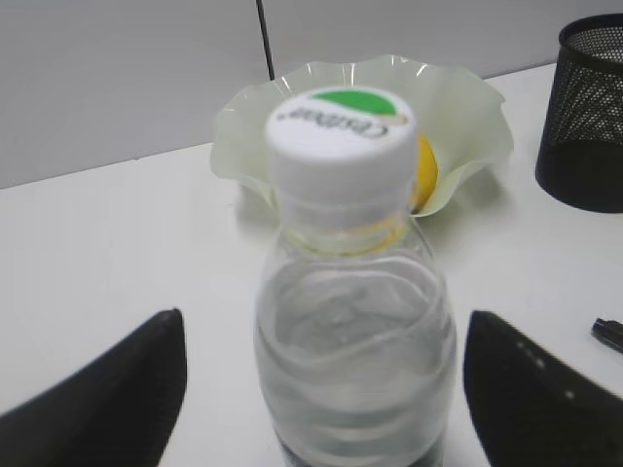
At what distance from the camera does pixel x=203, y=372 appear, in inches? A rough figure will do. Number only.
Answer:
10
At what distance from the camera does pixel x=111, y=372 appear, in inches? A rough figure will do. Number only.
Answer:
3
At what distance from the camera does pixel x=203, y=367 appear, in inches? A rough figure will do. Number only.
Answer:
10
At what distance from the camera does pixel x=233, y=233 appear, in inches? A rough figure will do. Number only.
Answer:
13
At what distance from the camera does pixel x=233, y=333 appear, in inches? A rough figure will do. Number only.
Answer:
11
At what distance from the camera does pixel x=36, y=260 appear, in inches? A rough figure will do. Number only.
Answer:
13
